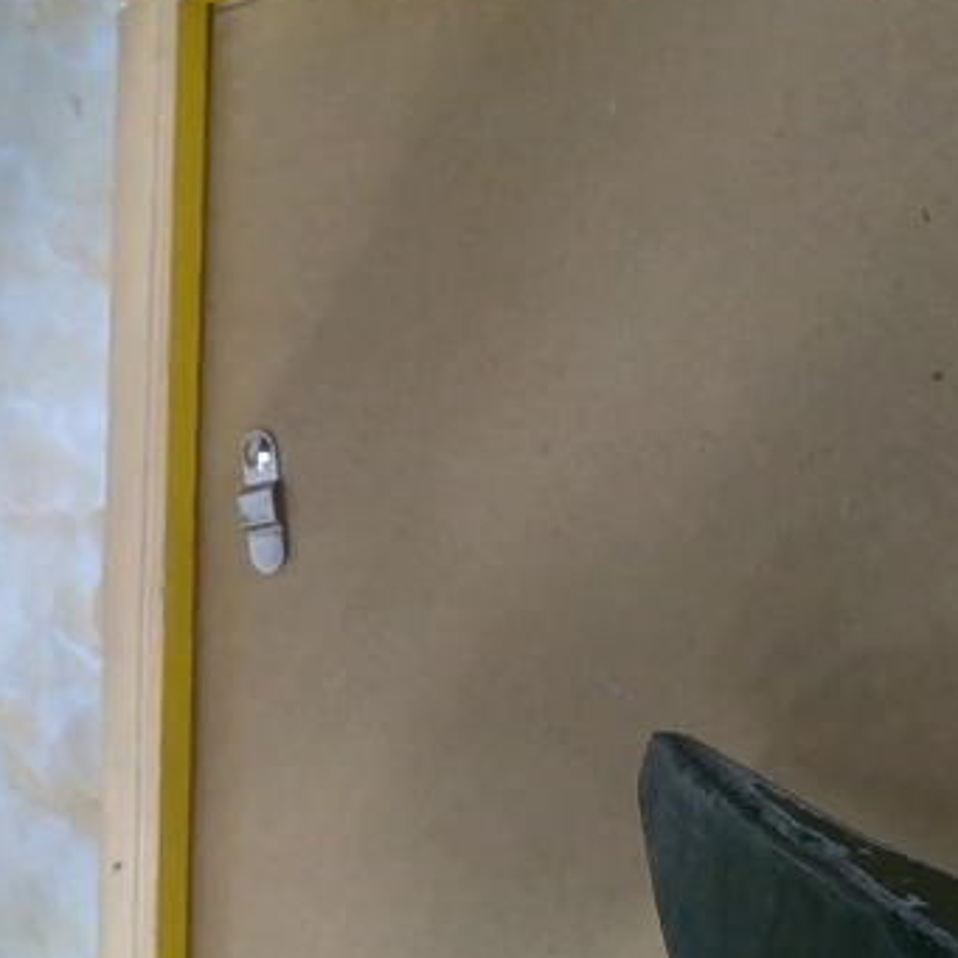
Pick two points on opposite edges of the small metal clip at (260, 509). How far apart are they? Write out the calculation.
Physical size ~ 2.5 cm
Edges: (254, 431), (265, 574)
Apparent size = sqrt((265 - 254)**2 + (574 - 431)**2) = 143 px
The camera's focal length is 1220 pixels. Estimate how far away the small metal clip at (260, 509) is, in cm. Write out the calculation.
Distance from the camera = focal length * physical size / apparent size = 1220 * 2.5 / 143 = 21.3 cm
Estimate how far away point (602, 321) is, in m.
0.18
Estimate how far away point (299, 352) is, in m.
0.21
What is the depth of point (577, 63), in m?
0.18
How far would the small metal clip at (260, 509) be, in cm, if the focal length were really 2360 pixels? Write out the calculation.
Distance from the camera = focal length * physical size / apparent size = 2360 * 2.5 / 143 = 41.3 cm
